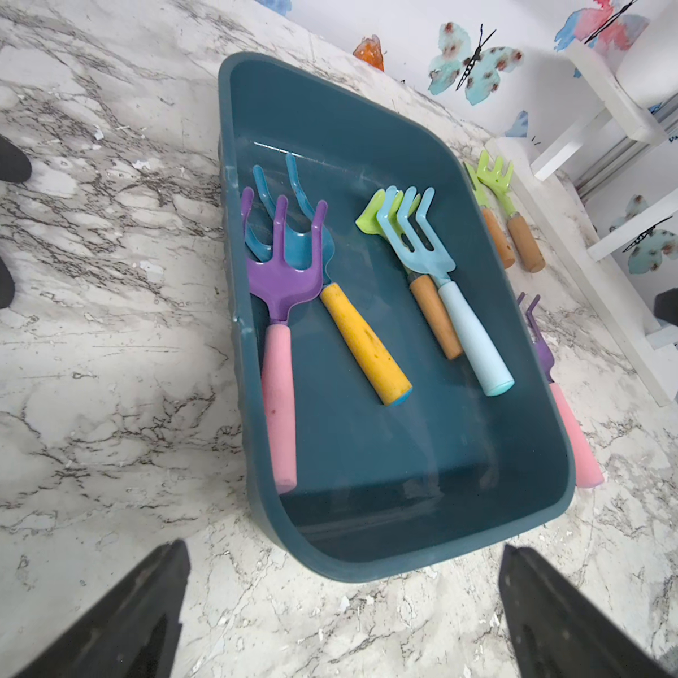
Is the gripper lined up with the yellow handle near (391, 385) to within 1.9 in?
No
Is the separation between the light blue handle near (481, 351) and the tool tip below 18 in?
Yes
Determine if the end effector, advanced 5.5 in along its pointing direction, would still be short of the yellow handle near (391, 385).
Yes
